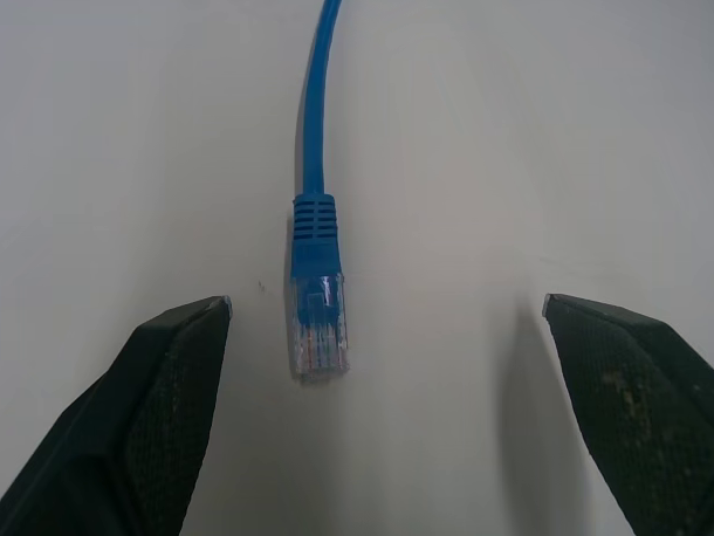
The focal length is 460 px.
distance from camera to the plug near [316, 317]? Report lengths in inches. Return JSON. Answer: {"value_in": 3.9}
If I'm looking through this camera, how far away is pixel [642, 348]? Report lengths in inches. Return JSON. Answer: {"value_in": 2.7}
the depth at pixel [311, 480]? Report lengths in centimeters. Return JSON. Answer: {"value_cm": 9.1}
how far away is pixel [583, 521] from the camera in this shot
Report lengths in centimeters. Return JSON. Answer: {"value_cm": 9.2}
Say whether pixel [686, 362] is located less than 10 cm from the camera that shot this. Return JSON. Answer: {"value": true}
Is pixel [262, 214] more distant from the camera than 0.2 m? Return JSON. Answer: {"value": false}
